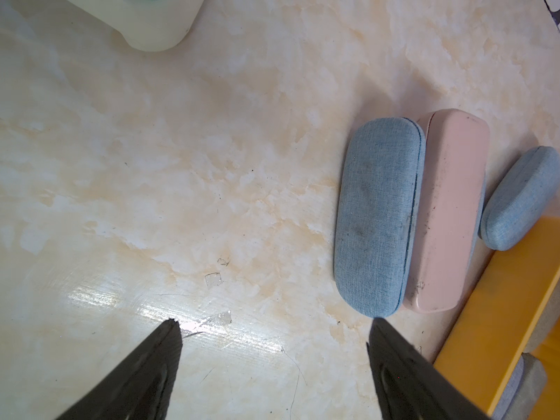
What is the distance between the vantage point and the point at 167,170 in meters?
0.162

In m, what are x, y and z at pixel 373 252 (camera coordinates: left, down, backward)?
(-0.074, 0.031, -0.192)

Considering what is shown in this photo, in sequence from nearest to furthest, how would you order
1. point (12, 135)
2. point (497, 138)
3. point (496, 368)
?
point (12, 135) → point (496, 368) → point (497, 138)

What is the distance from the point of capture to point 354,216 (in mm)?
206

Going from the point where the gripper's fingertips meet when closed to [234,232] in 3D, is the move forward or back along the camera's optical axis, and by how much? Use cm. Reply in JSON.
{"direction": "forward", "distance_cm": 9.2}

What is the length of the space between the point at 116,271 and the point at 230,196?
9.3 centimetres

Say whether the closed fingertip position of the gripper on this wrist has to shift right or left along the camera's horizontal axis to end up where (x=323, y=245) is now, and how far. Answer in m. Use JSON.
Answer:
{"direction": "right", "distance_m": 0.045}

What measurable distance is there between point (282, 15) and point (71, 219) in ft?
0.671

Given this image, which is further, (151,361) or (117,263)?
(117,263)

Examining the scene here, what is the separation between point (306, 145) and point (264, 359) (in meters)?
0.185

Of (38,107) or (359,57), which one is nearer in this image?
(38,107)

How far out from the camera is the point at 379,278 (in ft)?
0.620

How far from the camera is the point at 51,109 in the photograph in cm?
13.2

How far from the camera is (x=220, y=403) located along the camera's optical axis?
0.672 ft

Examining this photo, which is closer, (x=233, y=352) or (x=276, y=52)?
(x=276, y=52)

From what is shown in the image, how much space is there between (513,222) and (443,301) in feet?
0.574

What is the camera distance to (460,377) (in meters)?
0.286

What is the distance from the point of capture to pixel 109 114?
5.67 inches

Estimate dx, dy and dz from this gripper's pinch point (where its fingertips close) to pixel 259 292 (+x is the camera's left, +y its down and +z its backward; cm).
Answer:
(1.4, 1.9, -10.9)

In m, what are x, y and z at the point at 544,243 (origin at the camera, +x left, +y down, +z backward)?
(-0.331, 0.039, -0.310)

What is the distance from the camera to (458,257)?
8.39 inches

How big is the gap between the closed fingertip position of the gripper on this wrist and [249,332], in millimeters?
124

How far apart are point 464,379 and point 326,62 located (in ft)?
1.165

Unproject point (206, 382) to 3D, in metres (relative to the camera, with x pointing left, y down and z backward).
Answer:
(0.062, 0.135, -0.197)

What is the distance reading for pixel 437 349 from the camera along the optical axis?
0.326 metres

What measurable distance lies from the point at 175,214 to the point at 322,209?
127mm

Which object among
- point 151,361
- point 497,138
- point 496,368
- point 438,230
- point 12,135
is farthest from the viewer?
point 497,138
